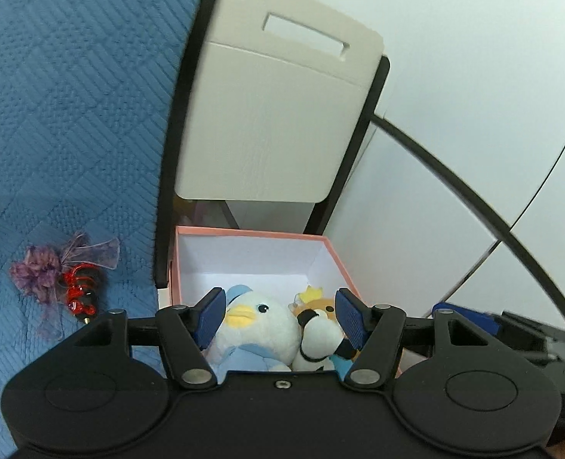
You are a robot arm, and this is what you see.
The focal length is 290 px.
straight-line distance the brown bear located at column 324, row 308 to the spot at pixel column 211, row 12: 0.466 m
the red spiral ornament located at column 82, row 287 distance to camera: 0.363 m
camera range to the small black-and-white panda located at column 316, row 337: 0.376 m
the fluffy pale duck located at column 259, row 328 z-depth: 0.369 m
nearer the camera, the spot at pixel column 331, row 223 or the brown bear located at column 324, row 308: The brown bear located at column 324, row 308
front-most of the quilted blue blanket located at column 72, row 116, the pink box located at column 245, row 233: The quilted blue blanket
